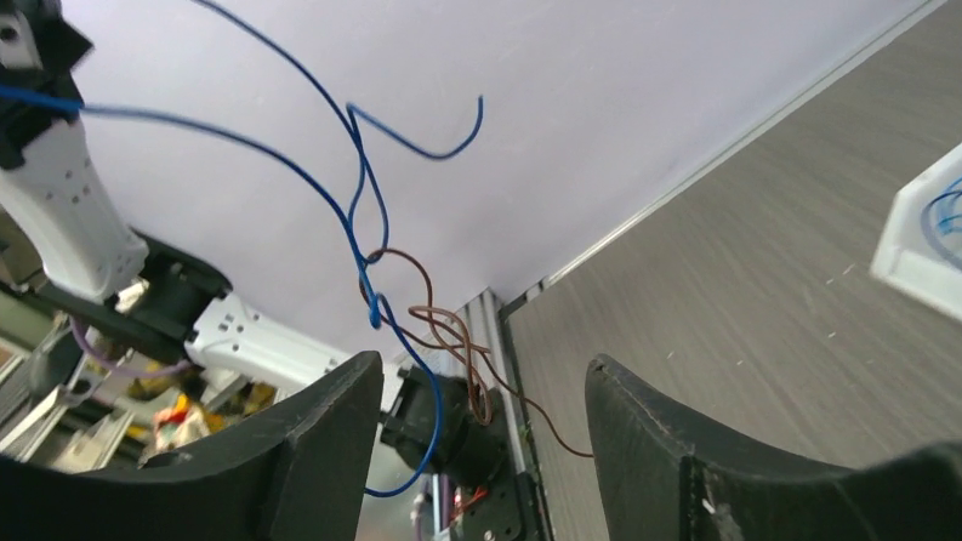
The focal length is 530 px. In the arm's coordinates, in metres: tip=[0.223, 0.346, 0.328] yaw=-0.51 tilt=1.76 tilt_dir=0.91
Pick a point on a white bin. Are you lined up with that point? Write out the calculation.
White bin: pixel (914, 267)
Where the gripper would land if lowered vertically: below the picture
Offset right in the picture: about 0.180 m
Offset up in the picture: about 0.191 m
Picture right, in the arm's axes = (cos(yaw), sin(yaw)) = (cos(-0.51), sin(-0.51)) = (0.873, -0.488)
Picture up, in the arm's axes = (-sin(yaw), cos(yaw)) = (0.488, 0.873)
Move = offset right * picture right + offset up * picture up = 0.180 * (0.873, -0.488) + 0.191 * (0.488, 0.873) = (0.250, 0.079) m
Target = tip + move = (0.223, 0.346) + (0.250, 0.079) = (0.473, 0.425) m
Distance to move = sqrt(0.250^2 + 0.079^2) = 0.262 m
Lined up (within 0.02 m)? 0.262 >= 0.02, so no
